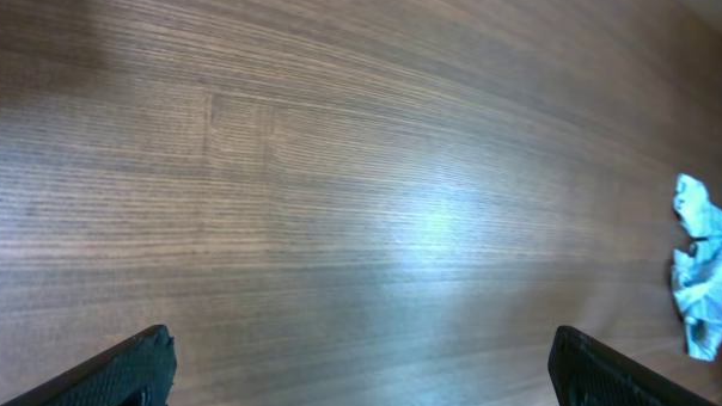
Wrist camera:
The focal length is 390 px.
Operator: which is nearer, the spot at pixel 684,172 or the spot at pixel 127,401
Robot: The spot at pixel 127,401 sits closer.
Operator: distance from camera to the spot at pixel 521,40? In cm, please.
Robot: Roughly 37.8 cm.
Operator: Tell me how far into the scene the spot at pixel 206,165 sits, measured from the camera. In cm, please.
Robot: Estimated at 22.6 cm.
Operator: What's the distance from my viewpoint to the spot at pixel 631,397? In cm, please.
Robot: Roughly 6.6 cm from the viewpoint.
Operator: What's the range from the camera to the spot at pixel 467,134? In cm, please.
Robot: 33.7 cm from the camera.
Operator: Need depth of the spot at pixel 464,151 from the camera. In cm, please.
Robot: Looks like 33.4 cm.
